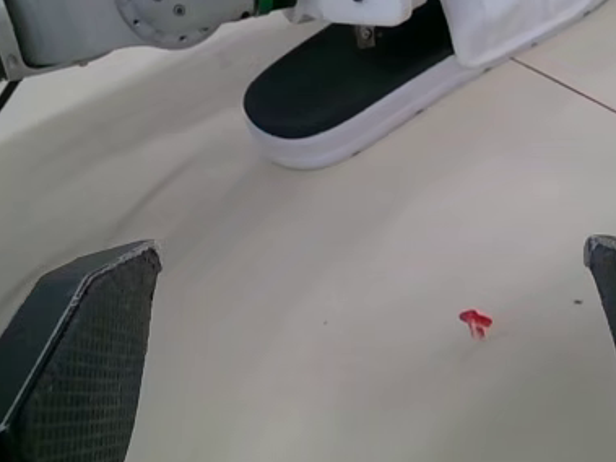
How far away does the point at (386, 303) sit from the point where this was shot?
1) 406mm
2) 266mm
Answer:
2)
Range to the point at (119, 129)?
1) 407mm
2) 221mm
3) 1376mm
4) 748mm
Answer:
1)
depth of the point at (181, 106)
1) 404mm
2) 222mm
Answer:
1)
